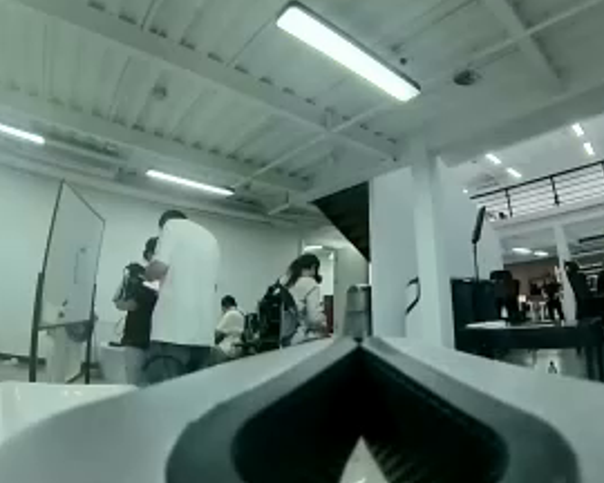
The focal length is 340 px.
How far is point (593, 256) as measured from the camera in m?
5.353

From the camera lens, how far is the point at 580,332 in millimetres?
1933

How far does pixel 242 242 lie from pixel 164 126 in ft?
7.380

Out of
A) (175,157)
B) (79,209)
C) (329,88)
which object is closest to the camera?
(79,209)

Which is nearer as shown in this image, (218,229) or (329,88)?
(329,88)

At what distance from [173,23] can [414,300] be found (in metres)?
3.517

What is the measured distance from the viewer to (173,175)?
4017 mm

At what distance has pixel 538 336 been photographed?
2.170 metres

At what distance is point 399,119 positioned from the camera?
312.3cm

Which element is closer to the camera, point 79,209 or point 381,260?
point 79,209

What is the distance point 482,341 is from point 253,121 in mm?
2947

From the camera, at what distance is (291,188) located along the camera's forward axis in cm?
472.7

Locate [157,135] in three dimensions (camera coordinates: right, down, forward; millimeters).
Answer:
(-1701, -1170, 3697)

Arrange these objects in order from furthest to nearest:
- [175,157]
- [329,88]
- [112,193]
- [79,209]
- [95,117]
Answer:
1. [112,193]
2. [175,157]
3. [95,117]
4. [329,88]
5. [79,209]

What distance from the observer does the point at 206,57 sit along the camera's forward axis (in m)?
2.330

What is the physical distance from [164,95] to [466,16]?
265.9cm

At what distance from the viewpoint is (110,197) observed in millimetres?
4516

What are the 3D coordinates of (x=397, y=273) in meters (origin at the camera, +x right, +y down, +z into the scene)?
(1.090, 0.399, 3.861)

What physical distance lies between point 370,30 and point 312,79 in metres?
0.735

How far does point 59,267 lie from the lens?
77.20 inches

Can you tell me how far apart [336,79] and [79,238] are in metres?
2.324

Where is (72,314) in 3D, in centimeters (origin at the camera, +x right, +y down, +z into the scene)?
(-163.8, 56.8, 228.4)
